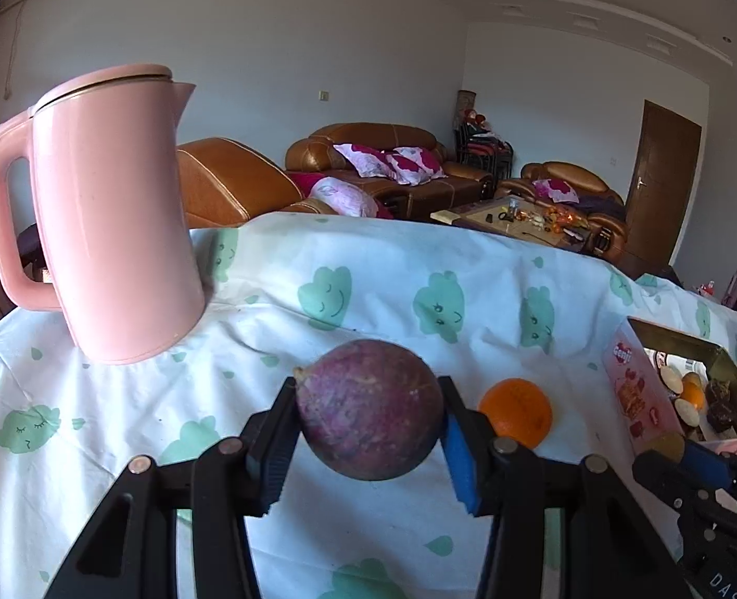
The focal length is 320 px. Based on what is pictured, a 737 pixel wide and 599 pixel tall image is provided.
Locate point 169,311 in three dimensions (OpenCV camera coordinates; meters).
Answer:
(-0.156, 0.009, 0.216)

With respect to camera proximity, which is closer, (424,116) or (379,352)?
(379,352)

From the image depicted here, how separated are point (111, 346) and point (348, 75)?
308.1cm

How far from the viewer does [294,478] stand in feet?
0.468

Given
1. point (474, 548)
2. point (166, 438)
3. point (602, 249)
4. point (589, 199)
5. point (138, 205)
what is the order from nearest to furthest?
1. point (474, 548)
2. point (166, 438)
3. point (138, 205)
4. point (602, 249)
5. point (589, 199)

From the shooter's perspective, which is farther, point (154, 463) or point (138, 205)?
point (138, 205)

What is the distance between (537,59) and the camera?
289.1 cm

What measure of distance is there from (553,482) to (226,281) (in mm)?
295

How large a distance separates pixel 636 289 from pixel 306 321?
1.123ft

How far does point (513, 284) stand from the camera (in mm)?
257

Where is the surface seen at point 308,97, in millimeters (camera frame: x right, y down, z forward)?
(-498, -1701, 2259)

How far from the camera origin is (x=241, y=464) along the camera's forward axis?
0.070 m

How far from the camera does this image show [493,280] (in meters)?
0.261

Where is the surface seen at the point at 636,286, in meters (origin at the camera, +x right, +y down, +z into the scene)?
(0.295, -0.016, 0.258)

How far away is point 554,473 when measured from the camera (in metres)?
0.062

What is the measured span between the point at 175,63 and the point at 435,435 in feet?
7.797

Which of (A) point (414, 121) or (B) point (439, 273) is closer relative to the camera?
(B) point (439, 273)

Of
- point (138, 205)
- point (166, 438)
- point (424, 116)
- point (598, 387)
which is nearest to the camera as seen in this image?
point (166, 438)

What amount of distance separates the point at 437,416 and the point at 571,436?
0.146m

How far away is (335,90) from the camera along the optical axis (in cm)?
241.5

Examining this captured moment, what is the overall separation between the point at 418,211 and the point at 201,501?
94.99 inches

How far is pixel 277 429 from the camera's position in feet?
0.271

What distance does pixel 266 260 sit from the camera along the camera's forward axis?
0.894 ft
